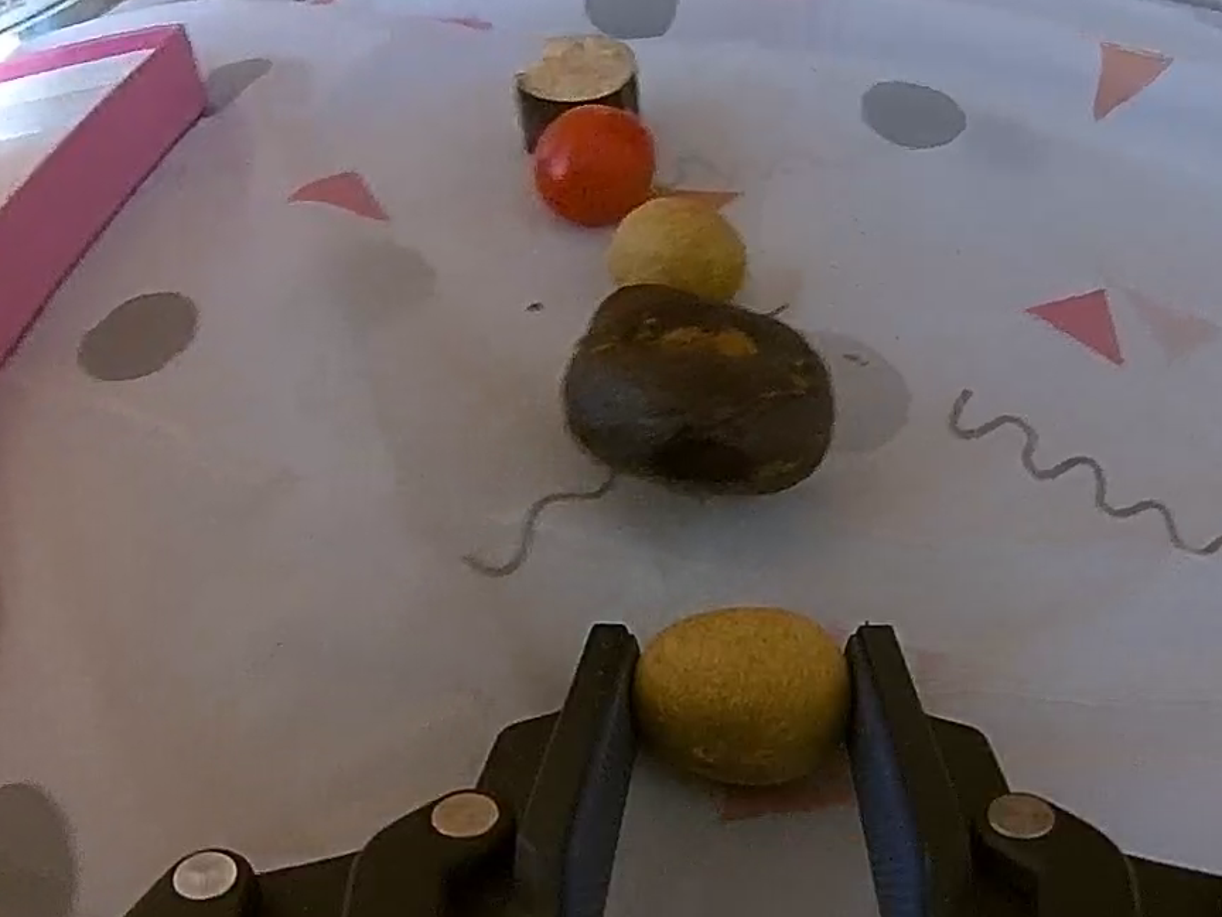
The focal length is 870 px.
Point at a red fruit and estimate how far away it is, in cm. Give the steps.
Location: (597, 154)
Edges: (533, 165), (654, 165)
Apparent span = 654 - 533 = 121 px
Actual span ≈ 2.8 cm
Distance = focal length * actual span / apparent span = 870 * 2.8 / 121 = 20.1 cm
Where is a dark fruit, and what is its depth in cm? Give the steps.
Location: (690, 391)
Edges: (572, 359), (831, 429)
Apparent span = sqrt((831 - 572)^2 + (429 - 359)^2) = 268 px
Actual span ≈ 4.4 cm
Distance = focal length * actual span / apparent span = 870 * 4.4 / 268 = 14.3 cm
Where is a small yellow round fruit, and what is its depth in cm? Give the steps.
Location: (683, 244)
Edges: (614, 236), (745, 254)
Apparent span = sqrt((745 - 614)^2 + (254 - 236)^2) = 132 px
Actual span ≈ 2.8 cm
Distance = focal length * actual span / apparent span = 870 * 2.8 / 132 = 18.5 cm
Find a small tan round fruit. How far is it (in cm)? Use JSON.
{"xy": [746, 691], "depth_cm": 10.6}
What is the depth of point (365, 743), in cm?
11.4
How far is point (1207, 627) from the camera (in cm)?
14.0
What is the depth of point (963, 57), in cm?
25.2
